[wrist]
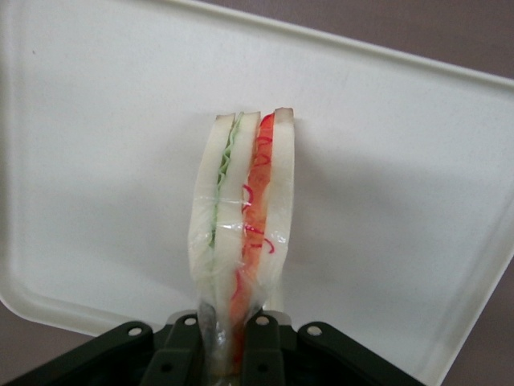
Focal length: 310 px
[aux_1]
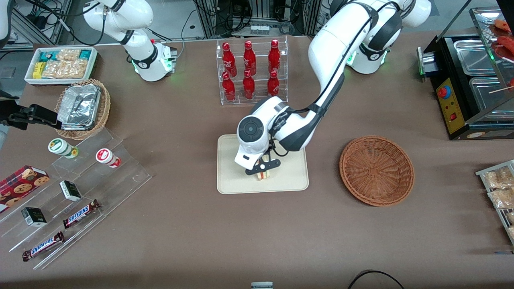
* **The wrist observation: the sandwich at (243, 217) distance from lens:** 0.13 m
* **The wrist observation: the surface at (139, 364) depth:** 0.11 m
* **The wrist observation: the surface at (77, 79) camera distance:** 0.21 m
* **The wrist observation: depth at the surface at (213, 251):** 0.13 m
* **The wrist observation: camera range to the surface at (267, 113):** 0.21 m
